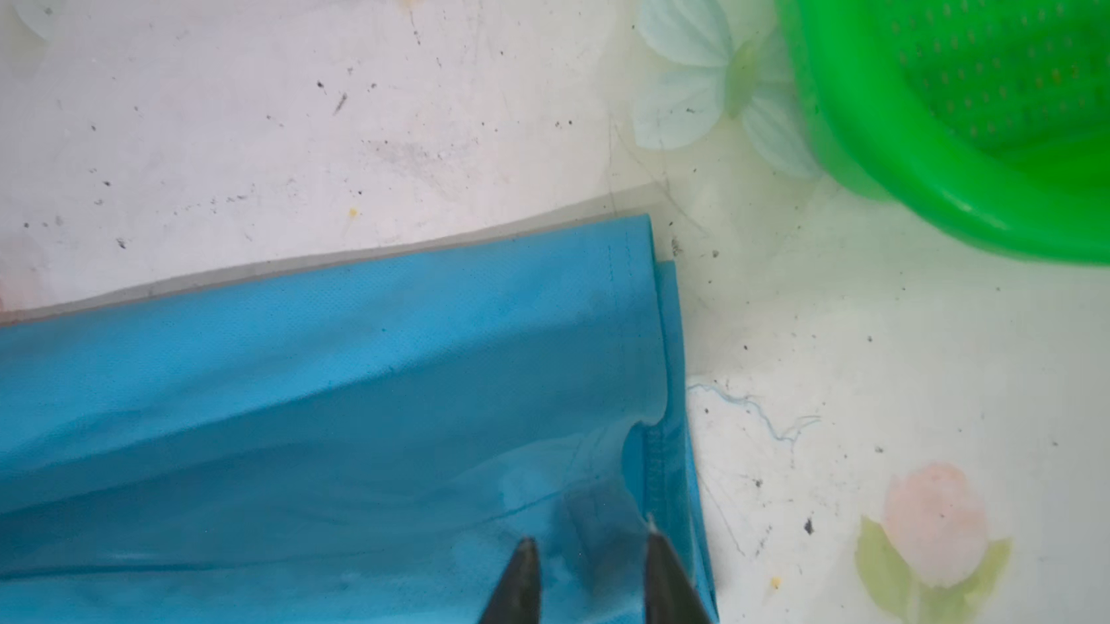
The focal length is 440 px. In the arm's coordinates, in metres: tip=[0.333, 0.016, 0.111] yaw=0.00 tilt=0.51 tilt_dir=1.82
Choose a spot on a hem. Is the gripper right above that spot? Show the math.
Hem: pixel (655, 458)
Where the gripper would land: (618, 434)
Gap right in the image: about 0.016 m
Gap up in the image: about -0.007 m
Image right, in the arm's axes = (cos(yaw), sin(yaw)) = (cos(0.00), sin(0.00)) = (1.000, 0.000)
Image up, in the arm's axes = (-sin(yaw), cos(yaw)) = (0.000, 1.000)
Move = gap right * image right + gap up * image up = 0.016 * (1.000, 0.000) + (-0.007) * (0.000, 1.000) = (0.016, -0.007) m
New position = tip + move = (0.333, 0.016) + (0.016, -0.007) = (0.349, 0.009) m
Distance to move = sqrt(0.016^2 + (-0.007)^2) = 0.017 m
Lined up (within 0.02 m)? 0.017 < 0.02, so yes
